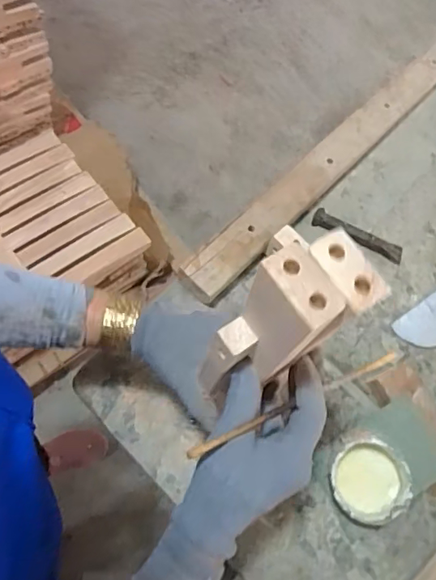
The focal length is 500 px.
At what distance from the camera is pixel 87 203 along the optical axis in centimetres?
121.1

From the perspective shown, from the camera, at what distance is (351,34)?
2.05 meters

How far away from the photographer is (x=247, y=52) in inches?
76.12

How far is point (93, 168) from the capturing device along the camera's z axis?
1487 millimetres

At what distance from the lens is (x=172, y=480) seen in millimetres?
599

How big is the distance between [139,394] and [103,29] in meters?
1.76

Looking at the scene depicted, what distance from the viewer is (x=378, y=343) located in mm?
694

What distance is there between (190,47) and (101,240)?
3.673 feet

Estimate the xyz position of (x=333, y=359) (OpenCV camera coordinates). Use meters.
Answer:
(0.154, 0.089, 0.683)

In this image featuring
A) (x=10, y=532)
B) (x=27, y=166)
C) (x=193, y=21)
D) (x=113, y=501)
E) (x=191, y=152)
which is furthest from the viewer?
(x=193, y=21)

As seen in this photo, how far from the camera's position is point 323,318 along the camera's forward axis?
276mm

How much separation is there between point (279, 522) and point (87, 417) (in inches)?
33.93

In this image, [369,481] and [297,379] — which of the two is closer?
[297,379]

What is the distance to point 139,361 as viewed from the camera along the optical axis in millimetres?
634

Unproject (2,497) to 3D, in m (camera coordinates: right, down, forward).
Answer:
(-0.118, 0.111, 0.298)

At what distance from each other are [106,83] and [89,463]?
4.233ft

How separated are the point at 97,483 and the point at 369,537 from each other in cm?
89.0

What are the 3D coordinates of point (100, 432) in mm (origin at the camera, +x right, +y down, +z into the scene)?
(-302, 356, 1369)

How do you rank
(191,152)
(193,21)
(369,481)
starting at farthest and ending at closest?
1. (193,21)
2. (191,152)
3. (369,481)

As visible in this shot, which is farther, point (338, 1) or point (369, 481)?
point (338, 1)

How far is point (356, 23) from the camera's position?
2094 mm

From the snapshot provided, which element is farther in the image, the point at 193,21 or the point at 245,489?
the point at 193,21

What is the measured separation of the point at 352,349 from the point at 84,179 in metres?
0.82
